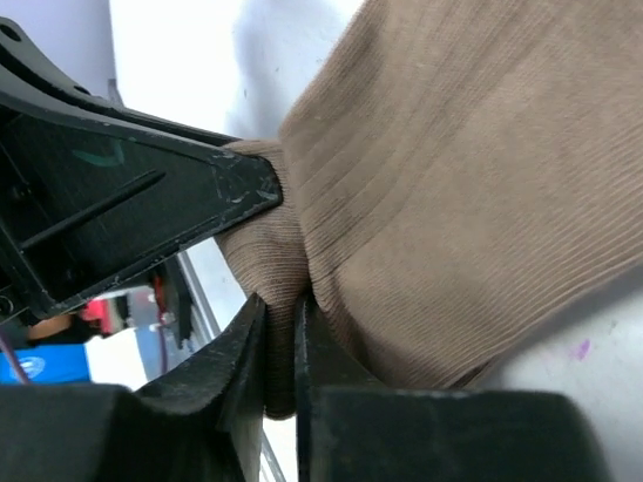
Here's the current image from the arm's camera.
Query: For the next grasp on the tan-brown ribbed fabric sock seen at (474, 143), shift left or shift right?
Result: Right
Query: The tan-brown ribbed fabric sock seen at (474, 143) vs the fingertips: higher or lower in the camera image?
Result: Higher
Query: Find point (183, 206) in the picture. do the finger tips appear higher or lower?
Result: Lower
